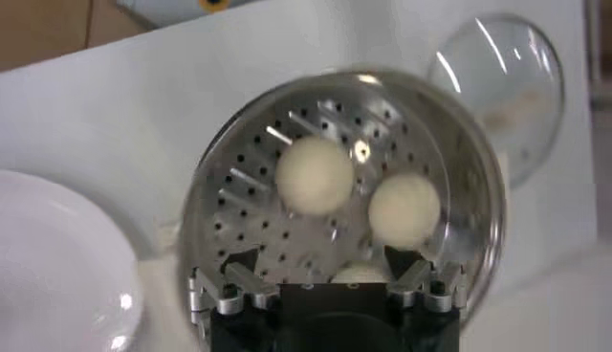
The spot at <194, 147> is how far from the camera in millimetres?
424

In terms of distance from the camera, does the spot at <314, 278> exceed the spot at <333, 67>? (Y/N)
N

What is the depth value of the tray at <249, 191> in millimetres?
306

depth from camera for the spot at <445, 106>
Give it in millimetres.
277

